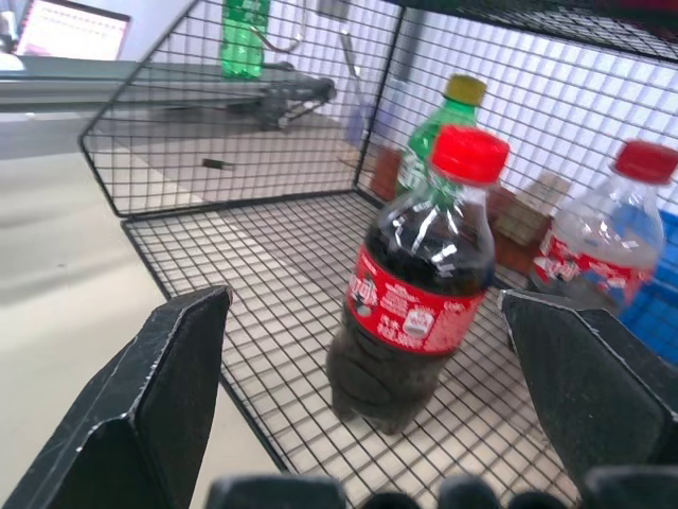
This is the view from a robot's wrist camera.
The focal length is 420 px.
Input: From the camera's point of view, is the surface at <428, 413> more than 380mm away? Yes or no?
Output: no
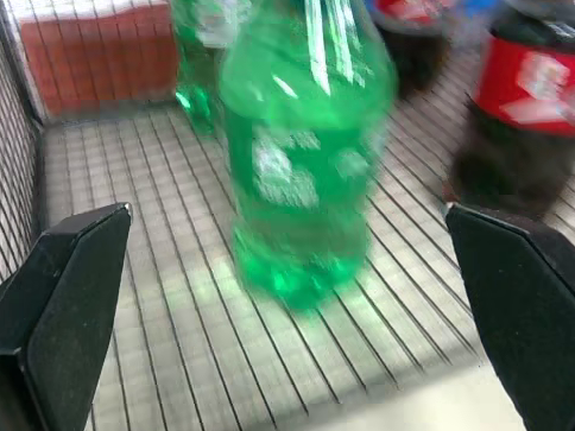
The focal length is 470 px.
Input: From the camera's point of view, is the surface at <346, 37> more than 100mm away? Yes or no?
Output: yes
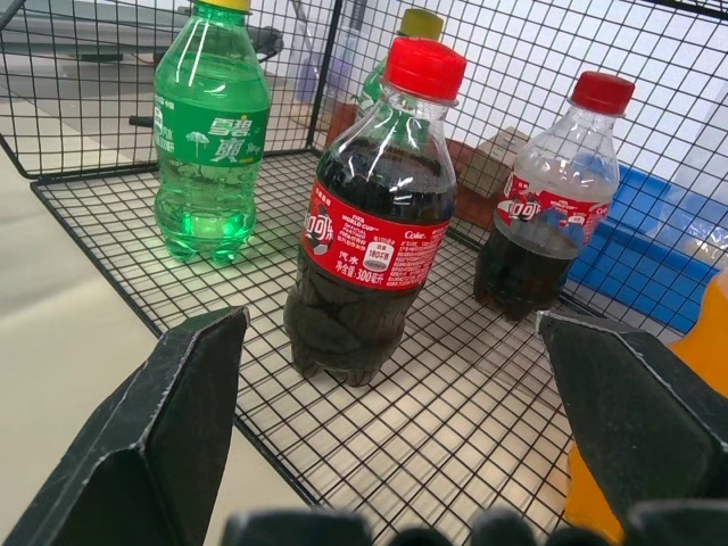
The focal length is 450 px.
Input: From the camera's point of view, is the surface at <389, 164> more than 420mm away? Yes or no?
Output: no
